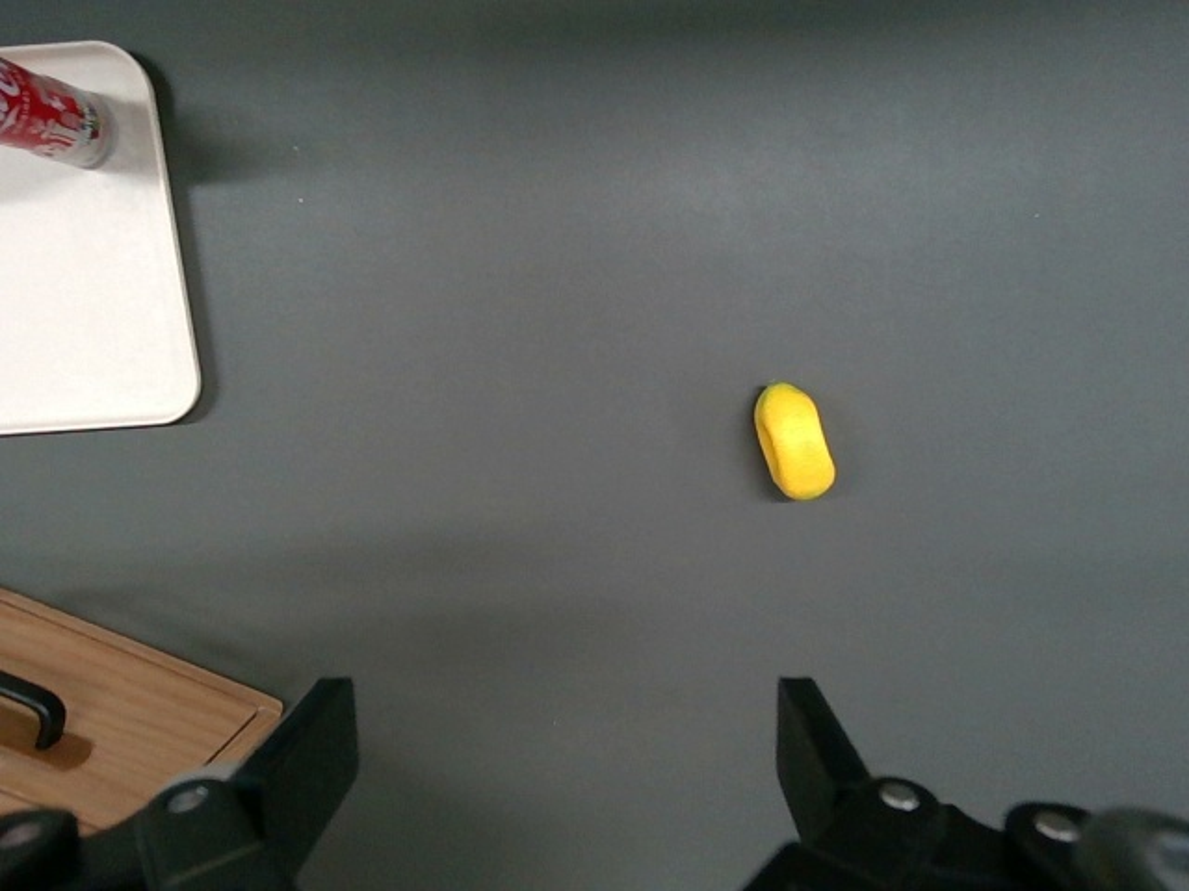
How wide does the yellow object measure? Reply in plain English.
Around 4 cm across.
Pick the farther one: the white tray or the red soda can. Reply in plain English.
It would be the white tray.
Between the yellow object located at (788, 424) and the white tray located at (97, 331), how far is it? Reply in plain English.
I get 51 cm.
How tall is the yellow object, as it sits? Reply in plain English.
I'd say 5 cm.
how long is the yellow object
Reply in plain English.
8 cm, roughly.
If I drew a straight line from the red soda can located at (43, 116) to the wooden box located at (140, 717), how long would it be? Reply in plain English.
Close to 40 cm.
